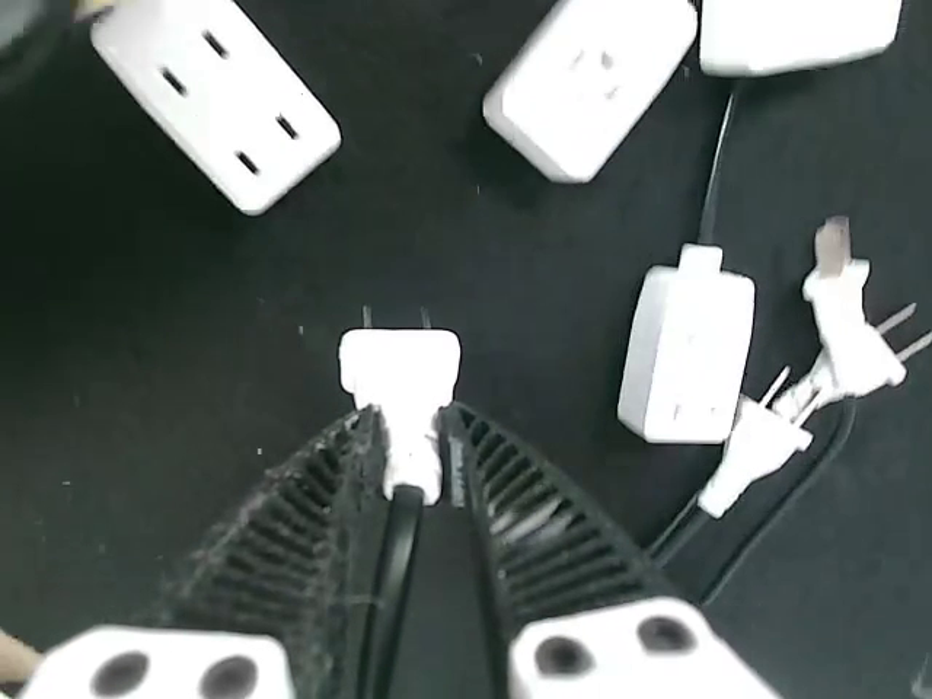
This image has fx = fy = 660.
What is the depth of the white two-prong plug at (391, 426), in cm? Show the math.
Physical size: about 3.2 cm
Edges: (384, 492), (402, 330)
Apparent size = sqrt((402 - 384)^2 + (492 - 330)^2) = 163 px
Depth = focal length * physical size / apparent size = 660 * 3.2 / 163 = 13.0 cm
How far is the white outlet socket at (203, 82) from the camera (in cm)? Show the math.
Physical size: about 3.0 cm
Edges: (156, 122), (261, 35)
Apparent size = sqrt((261 - 156)^2 + (122 - 35)^2) = 136 px
Depth = focal length * physical size / apparent size = 660 * 3.0 / 136 = 14.6 cm
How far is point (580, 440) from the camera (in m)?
0.211
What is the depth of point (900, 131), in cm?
20.0
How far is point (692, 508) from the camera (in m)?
0.229
